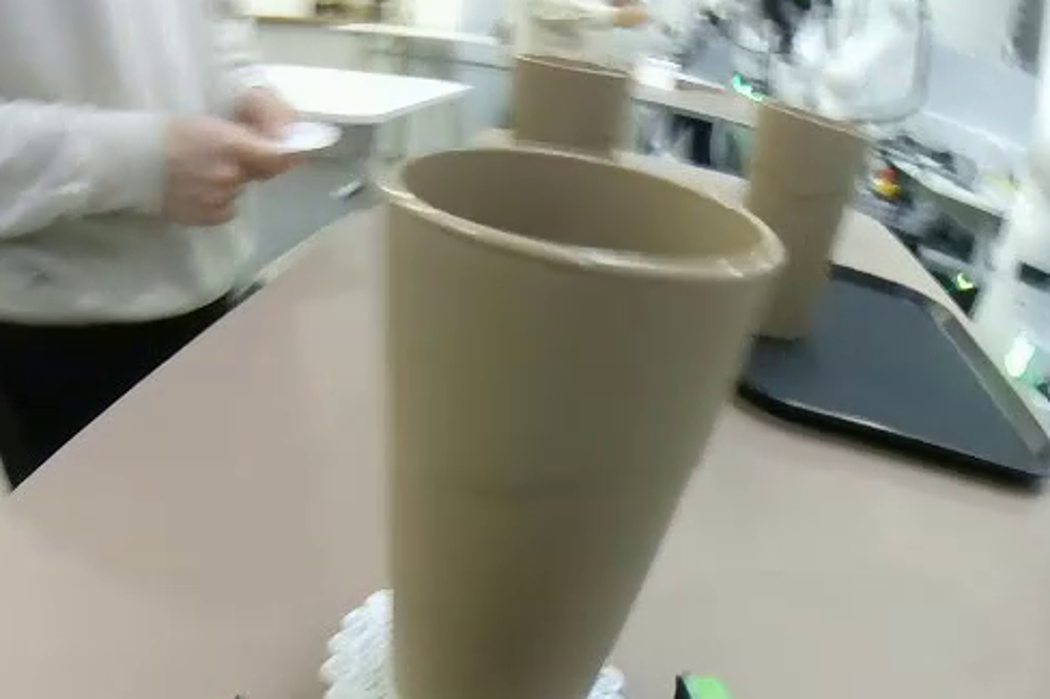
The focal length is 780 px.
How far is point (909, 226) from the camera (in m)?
2.281
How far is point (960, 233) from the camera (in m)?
2.369
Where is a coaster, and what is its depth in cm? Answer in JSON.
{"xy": [362, 695], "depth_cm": 22.7}
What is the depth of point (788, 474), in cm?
37.3
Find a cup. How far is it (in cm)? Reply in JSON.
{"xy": [551, 474], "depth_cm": 15.3}
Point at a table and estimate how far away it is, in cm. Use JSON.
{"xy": [112, 560], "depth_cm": 25.9}
